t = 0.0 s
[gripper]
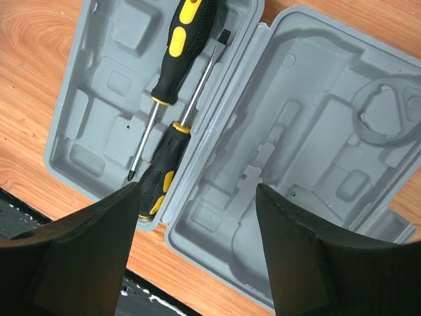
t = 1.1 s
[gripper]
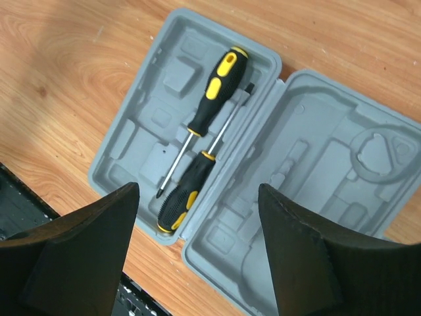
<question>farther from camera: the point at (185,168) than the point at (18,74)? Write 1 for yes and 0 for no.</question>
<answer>0</answer>
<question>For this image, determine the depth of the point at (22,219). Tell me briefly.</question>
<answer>Depth: 32.9 cm.</answer>
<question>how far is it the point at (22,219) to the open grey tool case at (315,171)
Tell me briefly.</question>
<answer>roughly 35.9 cm</answer>
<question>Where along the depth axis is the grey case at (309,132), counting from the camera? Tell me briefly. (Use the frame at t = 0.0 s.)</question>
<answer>17.5 cm, roughly.</answer>
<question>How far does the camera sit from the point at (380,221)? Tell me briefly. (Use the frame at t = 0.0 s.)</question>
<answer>Estimated at 16.7 cm.</answer>
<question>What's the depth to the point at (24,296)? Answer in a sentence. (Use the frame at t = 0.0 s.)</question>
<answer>I'd estimate 5.9 cm.</answer>
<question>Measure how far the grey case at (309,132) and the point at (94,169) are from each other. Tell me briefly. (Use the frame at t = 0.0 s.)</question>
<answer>Approximately 18.7 cm.</answer>
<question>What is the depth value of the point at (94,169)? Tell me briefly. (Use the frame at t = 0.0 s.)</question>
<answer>23.5 cm from the camera.</answer>
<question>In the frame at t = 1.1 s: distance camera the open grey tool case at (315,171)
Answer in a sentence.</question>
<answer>I'd estimate 21.0 cm.</answer>
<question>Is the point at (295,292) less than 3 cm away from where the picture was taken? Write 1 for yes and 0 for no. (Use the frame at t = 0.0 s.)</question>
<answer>0</answer>
